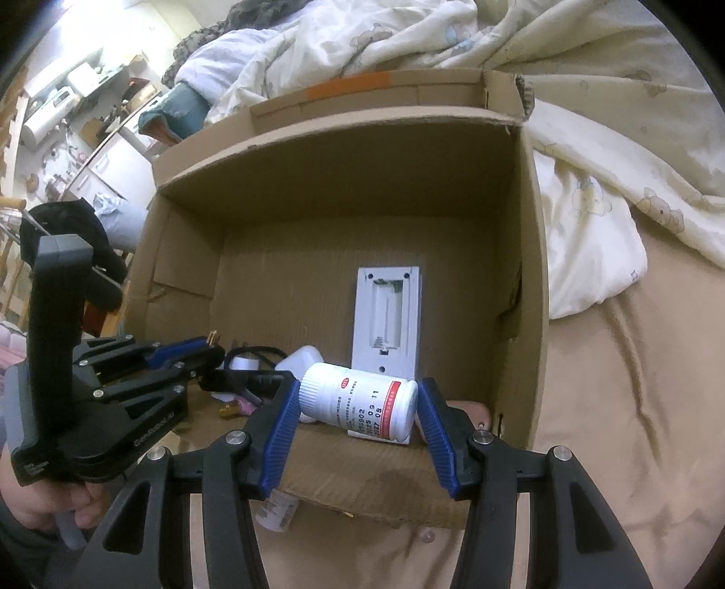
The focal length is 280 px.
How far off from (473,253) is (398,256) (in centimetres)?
5.8

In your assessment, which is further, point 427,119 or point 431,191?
point 431,191

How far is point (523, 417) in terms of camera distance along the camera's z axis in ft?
0.30

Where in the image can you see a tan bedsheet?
(634, 407)

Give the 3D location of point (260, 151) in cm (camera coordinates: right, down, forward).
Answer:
(-6.3, -10.2, 14.5)

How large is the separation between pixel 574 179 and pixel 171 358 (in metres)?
0.36

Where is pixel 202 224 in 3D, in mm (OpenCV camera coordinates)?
(-161, -92, 241)

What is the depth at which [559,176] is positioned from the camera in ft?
0.59

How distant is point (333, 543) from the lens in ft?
0.52

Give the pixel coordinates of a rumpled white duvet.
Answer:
[566,67]

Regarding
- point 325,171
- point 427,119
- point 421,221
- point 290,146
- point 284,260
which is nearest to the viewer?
point 427,119

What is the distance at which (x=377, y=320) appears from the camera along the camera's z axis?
19.0 cm

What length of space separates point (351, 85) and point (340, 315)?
25.7 cm

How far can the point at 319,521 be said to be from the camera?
0.557ft

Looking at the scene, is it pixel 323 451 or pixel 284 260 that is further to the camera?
pixel 284 260

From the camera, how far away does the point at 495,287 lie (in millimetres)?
182

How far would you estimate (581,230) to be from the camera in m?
0.16

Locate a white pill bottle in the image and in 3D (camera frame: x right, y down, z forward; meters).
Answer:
(358, 403), at (-0.001, 0.035, 0.105)

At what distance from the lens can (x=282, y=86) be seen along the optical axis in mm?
269

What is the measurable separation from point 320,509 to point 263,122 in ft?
1.38
